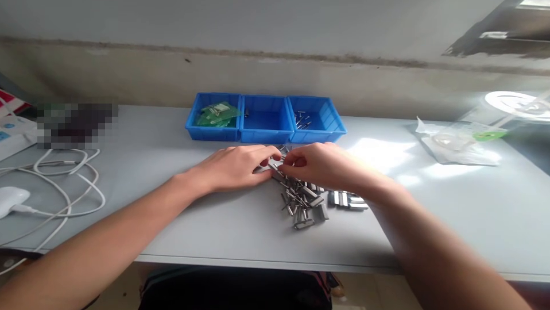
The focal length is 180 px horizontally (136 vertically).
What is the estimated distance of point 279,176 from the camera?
1.030 feet

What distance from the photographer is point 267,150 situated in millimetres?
266

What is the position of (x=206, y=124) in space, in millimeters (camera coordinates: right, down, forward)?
(-129, -78, 325)

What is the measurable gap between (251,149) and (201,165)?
3.12 inches

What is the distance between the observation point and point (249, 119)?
41.2 cm

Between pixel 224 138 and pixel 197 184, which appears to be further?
pixel 224 138

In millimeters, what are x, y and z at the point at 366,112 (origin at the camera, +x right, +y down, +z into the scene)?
(238, -151, 549)

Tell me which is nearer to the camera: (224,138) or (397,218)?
(397,218)

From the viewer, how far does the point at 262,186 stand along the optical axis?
29.5 centimetres

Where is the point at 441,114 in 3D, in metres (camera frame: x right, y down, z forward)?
(0.428, -0.139, 0.576)

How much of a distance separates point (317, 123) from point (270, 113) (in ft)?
0.363

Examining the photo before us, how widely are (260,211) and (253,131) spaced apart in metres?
0.177

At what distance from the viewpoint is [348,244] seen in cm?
26.9

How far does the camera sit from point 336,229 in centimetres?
27.7

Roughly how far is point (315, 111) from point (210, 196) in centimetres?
34.9

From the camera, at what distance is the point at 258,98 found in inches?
15.99

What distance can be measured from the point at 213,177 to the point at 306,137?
0.215 meters

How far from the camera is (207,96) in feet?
1.248

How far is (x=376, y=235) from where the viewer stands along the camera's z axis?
28.6 cm

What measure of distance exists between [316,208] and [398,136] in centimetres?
44.2
